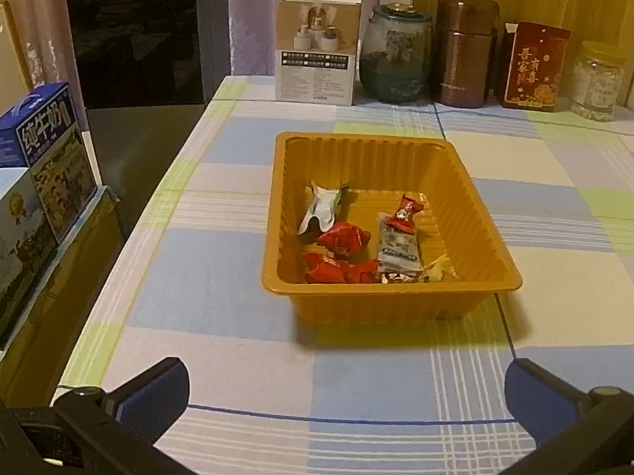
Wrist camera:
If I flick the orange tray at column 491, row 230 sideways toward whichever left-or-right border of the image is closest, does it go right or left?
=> right
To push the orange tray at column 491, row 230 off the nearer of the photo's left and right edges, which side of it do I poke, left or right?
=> left
